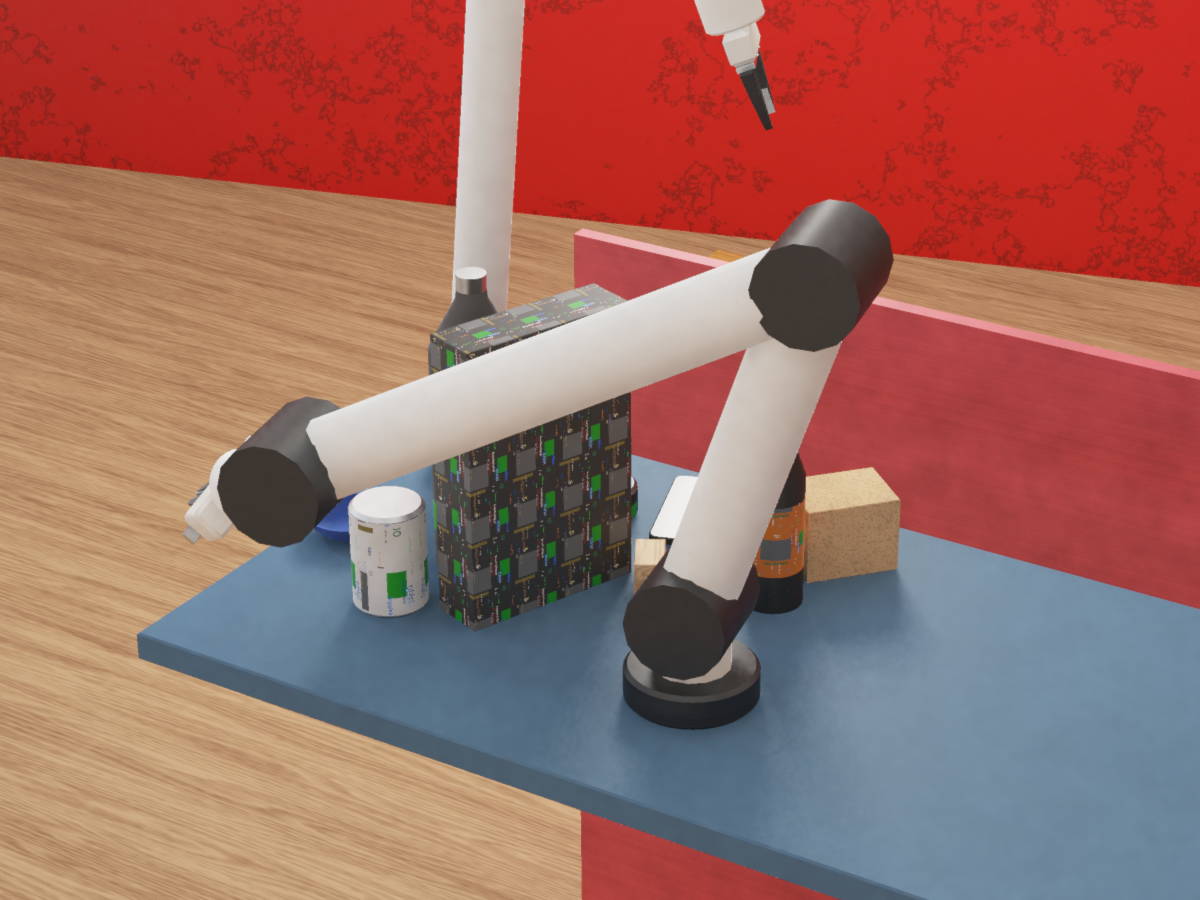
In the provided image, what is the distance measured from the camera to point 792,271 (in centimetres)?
240.5

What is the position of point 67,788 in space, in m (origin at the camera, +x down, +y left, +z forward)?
(0.490, 0.771, 4.213)

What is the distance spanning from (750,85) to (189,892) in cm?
162.0

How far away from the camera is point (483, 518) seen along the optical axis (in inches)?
108.18

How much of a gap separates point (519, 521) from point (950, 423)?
61.3cm

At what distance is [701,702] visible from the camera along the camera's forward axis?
261.7 cm

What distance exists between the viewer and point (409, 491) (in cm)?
281.8

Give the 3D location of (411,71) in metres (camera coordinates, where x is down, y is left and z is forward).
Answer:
(-0.797, 0.397, 6.124)

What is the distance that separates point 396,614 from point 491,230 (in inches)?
16.69

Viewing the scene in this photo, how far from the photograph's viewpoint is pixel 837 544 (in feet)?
9.399

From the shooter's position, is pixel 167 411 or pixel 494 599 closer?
pixel 494 599

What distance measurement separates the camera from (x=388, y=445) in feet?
8.178

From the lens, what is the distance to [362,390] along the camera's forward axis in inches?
213.02

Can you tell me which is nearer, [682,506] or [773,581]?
[773,581]

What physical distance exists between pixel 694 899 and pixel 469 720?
1.082m

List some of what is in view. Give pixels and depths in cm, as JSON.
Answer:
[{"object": "can", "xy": [389, 552], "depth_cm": 278.2}]

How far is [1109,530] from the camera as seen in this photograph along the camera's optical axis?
10.224ft

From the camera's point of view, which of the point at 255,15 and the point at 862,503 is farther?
the point at 255,15
